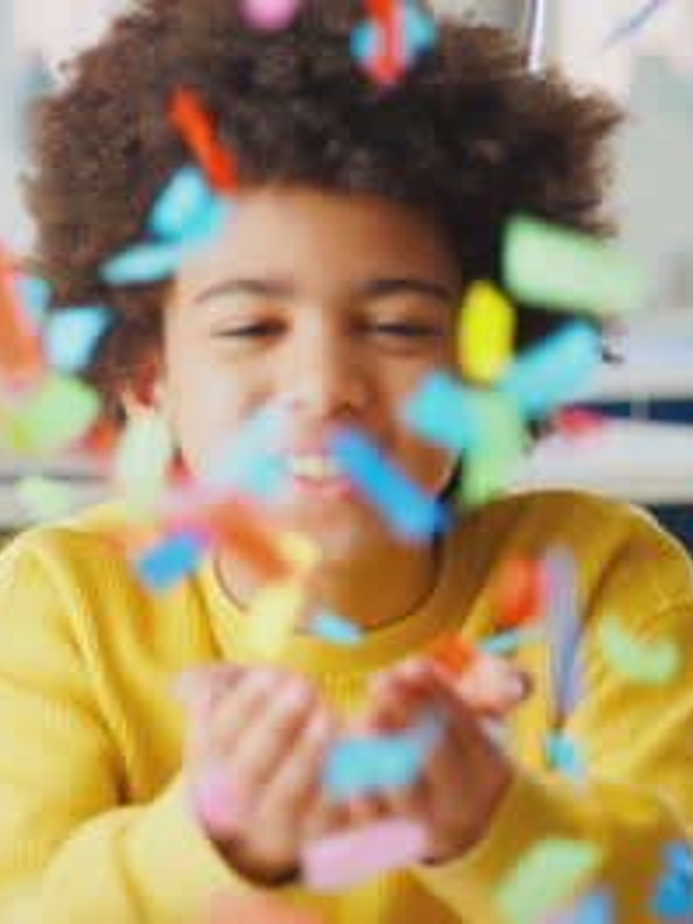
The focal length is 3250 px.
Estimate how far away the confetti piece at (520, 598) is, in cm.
126.6
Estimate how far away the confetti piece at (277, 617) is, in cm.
124.9
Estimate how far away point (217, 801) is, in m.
1.068
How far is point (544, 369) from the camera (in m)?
1.268
